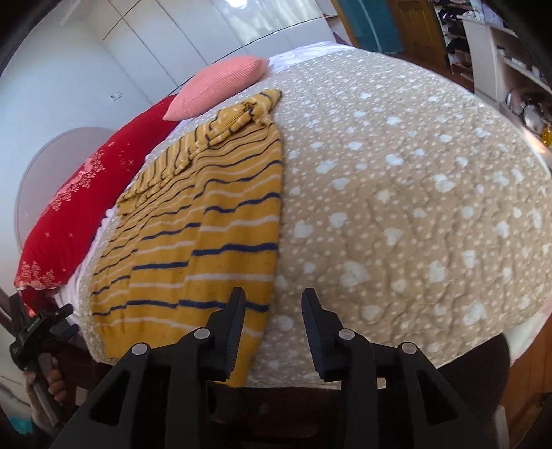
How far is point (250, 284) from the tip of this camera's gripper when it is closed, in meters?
0.02

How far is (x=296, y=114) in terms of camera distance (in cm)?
26.6

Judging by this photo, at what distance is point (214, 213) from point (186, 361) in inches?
5.19

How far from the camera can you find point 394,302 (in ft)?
0.36

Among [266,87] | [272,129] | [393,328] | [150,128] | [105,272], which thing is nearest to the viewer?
[393,328]

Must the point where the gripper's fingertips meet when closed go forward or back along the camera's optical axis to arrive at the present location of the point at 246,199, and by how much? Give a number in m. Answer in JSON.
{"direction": "forward", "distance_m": 0.049}

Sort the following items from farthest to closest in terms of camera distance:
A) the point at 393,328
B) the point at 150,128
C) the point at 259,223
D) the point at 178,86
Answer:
1. the point at 178,86
2. the point at 150,128
3. the point at 259,223
4. the point at 393,328

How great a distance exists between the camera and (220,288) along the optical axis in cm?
14.3

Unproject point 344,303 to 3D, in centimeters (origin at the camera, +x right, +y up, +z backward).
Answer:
(4.6, -4.2, -12.5)

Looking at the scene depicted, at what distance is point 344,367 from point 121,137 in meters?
0.96

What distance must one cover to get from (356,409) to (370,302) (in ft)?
0.27

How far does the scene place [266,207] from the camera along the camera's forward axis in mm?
164

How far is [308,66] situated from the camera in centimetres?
44.7

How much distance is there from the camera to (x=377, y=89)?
0.21 metres

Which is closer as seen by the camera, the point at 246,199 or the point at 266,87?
the point at 246,199

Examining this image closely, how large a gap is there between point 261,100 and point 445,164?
1.013 feet

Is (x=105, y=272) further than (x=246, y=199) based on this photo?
Yes

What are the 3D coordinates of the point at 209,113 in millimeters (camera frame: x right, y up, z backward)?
(-198, 397, -571)

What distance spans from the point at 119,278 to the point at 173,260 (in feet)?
0.44

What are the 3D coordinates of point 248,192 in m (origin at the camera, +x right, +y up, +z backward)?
(-0.020, 0.040, -0.184)

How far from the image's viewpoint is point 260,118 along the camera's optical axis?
0.27m

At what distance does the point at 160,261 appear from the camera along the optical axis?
19.3 centimetres

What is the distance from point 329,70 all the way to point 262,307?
479 mm

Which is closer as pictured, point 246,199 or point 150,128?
point 246,199

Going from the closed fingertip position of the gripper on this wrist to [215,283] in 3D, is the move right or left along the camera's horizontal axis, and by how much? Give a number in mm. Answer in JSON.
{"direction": "left", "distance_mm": 42}

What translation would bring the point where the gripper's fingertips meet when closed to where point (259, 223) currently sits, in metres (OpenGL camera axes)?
(-0.010, 0.047, -0.030)

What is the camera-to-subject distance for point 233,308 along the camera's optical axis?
0.10m
